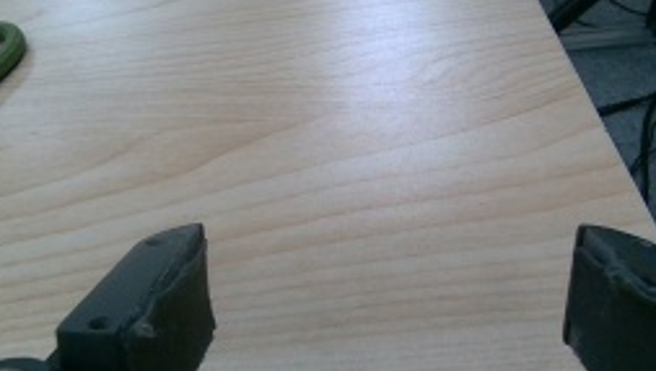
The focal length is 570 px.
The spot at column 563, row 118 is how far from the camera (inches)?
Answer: 7.0
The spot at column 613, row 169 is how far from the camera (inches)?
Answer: 6.3
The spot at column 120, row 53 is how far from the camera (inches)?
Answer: 9.1
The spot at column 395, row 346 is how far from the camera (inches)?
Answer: 5.0
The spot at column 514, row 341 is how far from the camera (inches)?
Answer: 4.9
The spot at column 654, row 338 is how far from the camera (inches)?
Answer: 2.8
